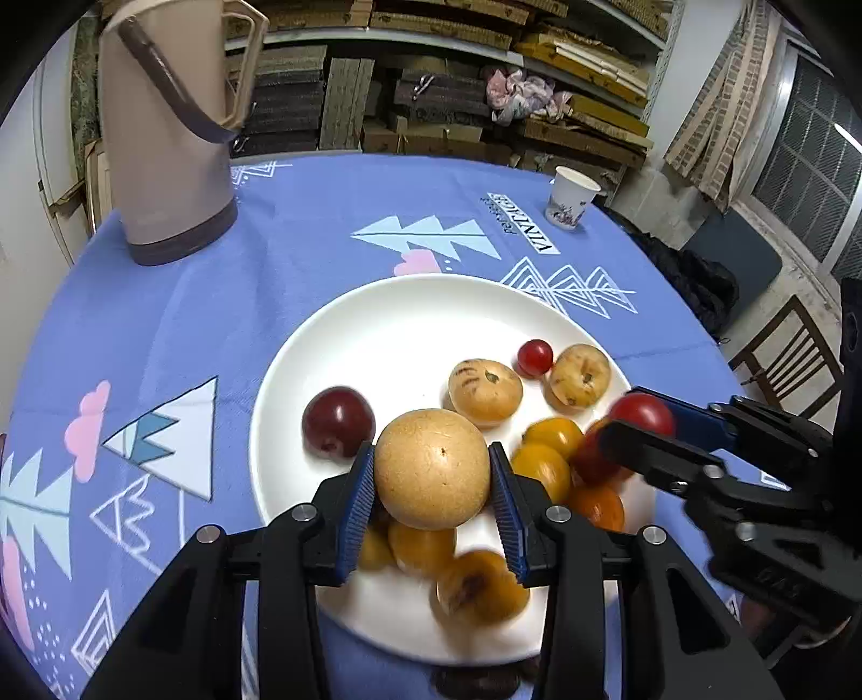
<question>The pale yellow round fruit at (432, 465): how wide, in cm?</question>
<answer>4 cm</answer>
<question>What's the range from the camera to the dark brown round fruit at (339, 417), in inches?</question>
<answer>6 in</answer>
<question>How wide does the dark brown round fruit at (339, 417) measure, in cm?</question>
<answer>4 cm</answer>
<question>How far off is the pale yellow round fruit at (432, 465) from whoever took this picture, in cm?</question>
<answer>10 cm</answer>
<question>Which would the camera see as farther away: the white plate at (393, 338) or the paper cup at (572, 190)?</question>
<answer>the paper cup</answer>
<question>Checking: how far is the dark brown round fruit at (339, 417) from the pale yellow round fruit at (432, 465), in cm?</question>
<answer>8 cm</answer>
